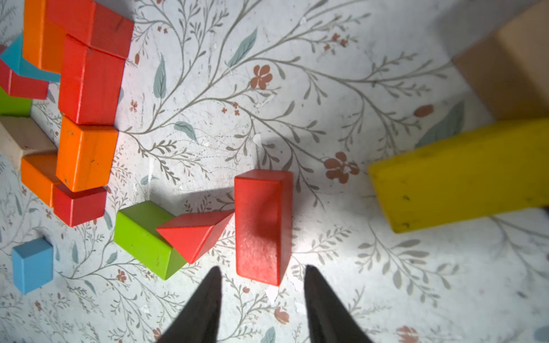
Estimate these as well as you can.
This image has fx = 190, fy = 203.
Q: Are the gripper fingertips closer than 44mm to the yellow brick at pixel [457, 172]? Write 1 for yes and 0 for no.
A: 0
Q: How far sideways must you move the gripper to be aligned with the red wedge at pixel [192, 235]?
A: Roughly 51mm to the left.
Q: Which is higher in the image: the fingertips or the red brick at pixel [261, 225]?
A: In the image, the red brick at pixel [261, 225] appears higher than the fingertips.
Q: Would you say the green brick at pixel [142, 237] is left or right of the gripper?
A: The green brick at pixel [142, 237]? left.
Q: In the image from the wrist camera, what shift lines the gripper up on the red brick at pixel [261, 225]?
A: 3mm to the left and 11mm up to line up with the red brick at pixel [261, 225].
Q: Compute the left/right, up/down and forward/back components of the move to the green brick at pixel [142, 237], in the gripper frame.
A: In the gripper's frame, the offset from the fingertips to the green brick at pixel [142, 237] is 97mm to the left, 24mm down and 48mm forward.
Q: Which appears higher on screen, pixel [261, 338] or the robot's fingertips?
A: The robot's fingertips are higher in the image.
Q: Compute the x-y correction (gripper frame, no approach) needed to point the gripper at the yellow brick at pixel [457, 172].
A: Aligning the claw with the yellow brick at pixel [457, 172] in the end effector's frame takes 79mm to the right and 51mm up.
